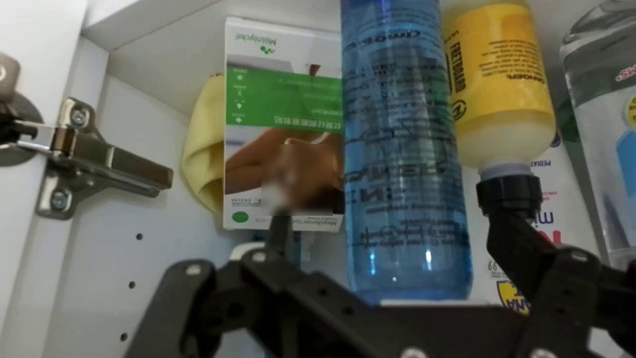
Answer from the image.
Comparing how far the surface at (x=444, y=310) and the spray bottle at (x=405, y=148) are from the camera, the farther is the spray bottle at (x=405, y=148).
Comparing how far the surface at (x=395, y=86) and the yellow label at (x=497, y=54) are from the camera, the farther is the yellow label at (x=497, y=54).
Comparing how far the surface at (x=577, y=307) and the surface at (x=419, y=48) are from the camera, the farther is the surface at (x=419, y=48).
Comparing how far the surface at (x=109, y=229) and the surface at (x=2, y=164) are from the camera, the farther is the surface at (x=109, y=229).
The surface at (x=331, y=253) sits 362 millimeters from the camera.
